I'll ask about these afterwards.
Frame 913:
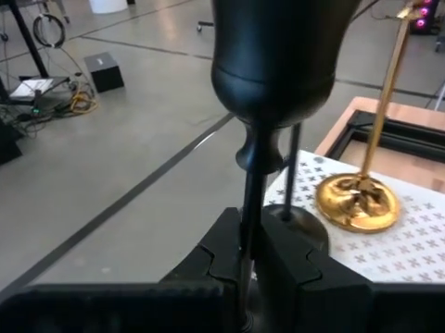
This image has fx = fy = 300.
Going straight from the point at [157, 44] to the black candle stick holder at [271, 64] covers 4145 mm.
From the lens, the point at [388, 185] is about 266 mm away.
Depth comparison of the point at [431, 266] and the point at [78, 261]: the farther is the point at [78, 261].
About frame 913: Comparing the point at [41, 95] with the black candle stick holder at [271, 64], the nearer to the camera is the black candle stick holder at [271, 64].
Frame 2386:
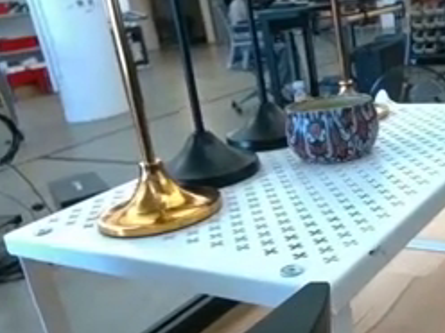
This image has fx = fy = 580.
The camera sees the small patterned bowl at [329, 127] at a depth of 389 mm.
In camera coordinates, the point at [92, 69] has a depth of 4193 mm.
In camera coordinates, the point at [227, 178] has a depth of 389 mm.
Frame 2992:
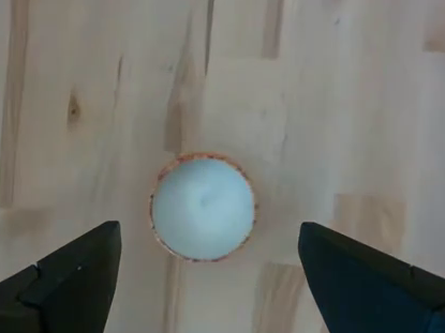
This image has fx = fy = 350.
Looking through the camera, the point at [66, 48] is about 240 mm away.
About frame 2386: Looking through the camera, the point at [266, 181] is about 365 mm away.
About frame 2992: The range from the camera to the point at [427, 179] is 260 mm.
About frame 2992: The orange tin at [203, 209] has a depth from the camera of 246 mm.
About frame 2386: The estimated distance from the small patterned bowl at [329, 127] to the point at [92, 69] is 3955 mm.
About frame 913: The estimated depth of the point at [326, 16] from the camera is 61 mm.
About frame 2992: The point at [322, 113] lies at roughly 255 mm from the camera.
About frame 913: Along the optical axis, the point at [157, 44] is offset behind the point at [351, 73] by 1063 mm.
